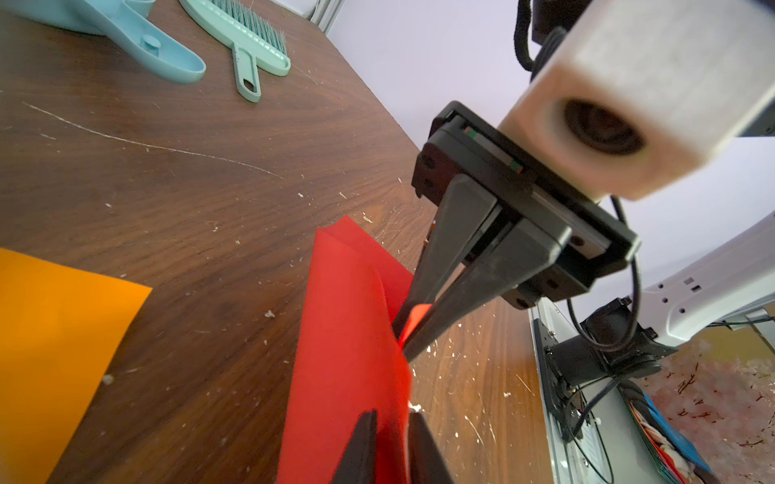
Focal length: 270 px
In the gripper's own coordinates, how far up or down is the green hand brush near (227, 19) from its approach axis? 17.9 cm up
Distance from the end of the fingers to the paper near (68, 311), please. 13.4 cm
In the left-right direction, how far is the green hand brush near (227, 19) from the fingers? 18.0 cm to the left
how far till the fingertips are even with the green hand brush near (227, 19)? 32.7 cm
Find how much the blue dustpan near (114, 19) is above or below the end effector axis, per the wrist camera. 13.7 cm up
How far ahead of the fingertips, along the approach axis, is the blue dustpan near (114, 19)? 14.7 cm
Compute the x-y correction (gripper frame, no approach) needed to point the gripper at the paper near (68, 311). 12.9 cm to the left; 2.3 cm up
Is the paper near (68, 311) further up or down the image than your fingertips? up
